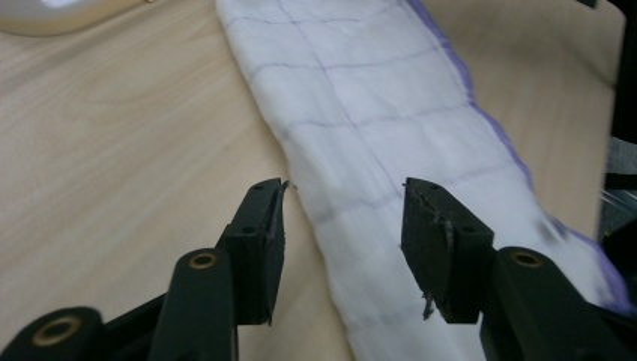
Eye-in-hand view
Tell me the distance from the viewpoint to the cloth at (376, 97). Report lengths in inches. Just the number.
7.6

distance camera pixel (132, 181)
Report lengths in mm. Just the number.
145

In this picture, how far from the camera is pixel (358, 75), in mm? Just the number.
200

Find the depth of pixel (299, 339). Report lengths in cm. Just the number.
12.6

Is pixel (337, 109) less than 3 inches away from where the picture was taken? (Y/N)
N.

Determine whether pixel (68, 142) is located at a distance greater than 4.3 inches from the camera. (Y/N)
Y.

